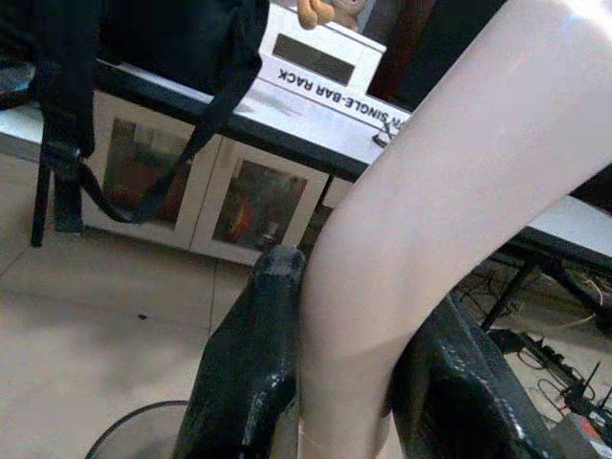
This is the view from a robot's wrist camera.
From the viewpoint of this photo, pixel 185,100 is 38.3 centimetres away.
In this image, the depth of pixel 168,336 is roughly 94.4 centimetres.
Seen from the camera, of pixel 226,85 and pixel 42,319 the further one is pixel 42,319.
In this photo, of pixel 332,163 and pixel 44,287, the one closer to the camera is pixel 332,163.
Seen from the camera, pixel 151,427 lies at a depth of 57.8 centimetres.
The estimated distance from pixel 226,85 to pixel 168,336 is 72.1 centimetres.
